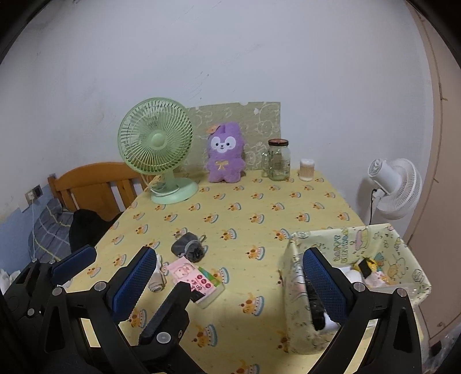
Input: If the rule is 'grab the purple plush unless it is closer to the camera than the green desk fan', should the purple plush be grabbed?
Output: Yes
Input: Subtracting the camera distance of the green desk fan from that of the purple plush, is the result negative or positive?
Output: Positive
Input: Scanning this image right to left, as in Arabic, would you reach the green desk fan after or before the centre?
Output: After
